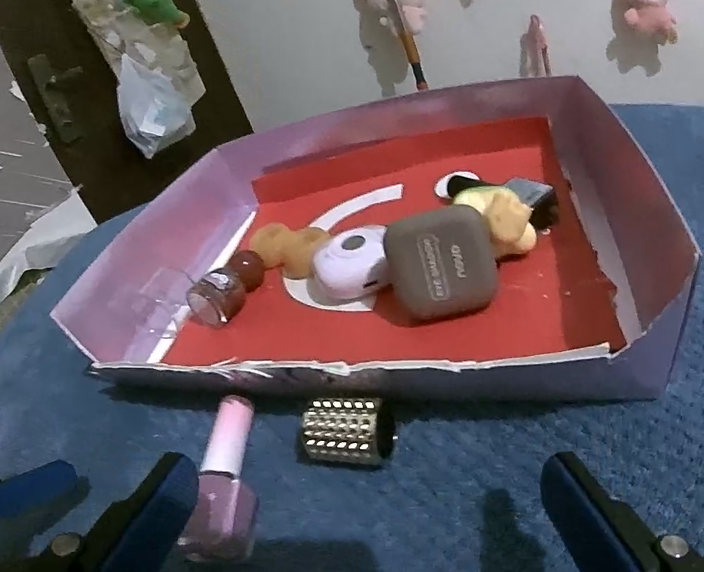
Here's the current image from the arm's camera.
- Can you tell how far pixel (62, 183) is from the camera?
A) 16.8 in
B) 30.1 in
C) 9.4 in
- B
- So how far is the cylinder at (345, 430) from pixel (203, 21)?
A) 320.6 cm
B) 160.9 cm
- B
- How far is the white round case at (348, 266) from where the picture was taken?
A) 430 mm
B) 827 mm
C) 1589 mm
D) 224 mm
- D
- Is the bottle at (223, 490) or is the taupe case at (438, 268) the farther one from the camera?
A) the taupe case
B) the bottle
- A
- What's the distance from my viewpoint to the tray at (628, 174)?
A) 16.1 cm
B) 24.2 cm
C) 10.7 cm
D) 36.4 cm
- A
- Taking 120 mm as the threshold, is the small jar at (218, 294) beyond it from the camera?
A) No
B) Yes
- B
